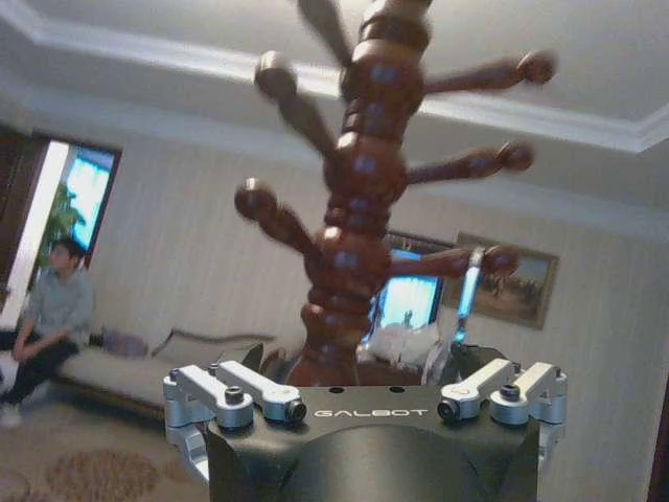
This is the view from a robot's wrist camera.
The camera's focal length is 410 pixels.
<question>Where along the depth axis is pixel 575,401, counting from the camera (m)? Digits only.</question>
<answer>3.186</answer>
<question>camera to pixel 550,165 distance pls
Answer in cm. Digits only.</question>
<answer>286.4</answer>
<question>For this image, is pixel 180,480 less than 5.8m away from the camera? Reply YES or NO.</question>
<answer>YES</answer>
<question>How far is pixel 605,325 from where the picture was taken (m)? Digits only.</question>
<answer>3.231</answer>
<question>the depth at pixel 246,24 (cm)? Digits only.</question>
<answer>222.4</answer>
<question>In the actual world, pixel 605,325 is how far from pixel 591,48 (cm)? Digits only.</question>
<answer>227.2</answer>
